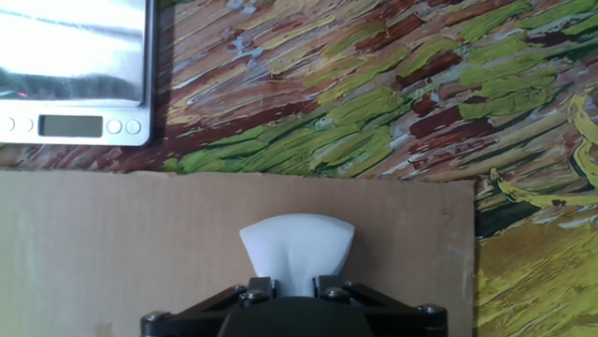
[request] What's the depth of the point at (154, 41) in this frame (mm)?
[reply] ~279 mm
[request] Is the point at (448, 17) at less than 600 mm from the camera? Write 1 for yes and 0 for no.
[reply] 1
[request] How much distance separates the camera from the point at (532, 300) (mm)?
[reply] ~276 mm
